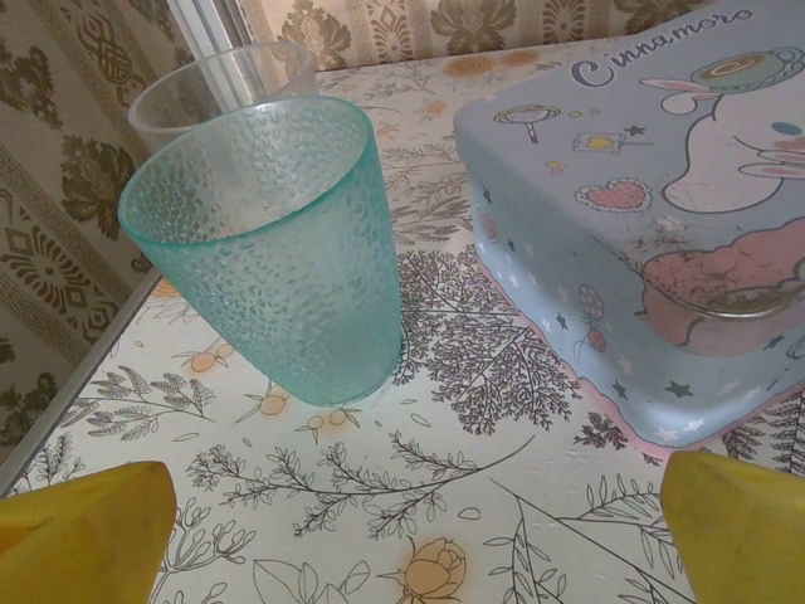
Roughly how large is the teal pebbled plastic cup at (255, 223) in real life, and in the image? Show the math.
Real span ≈ 10.2 cm
Edges: (233, 114), (291, 392)
Apparent span = √((291 − 233)² + (392 − 114)²) = 284 px
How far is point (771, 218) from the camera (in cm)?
11.9
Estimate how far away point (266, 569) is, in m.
0.16
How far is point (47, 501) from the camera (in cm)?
7.5
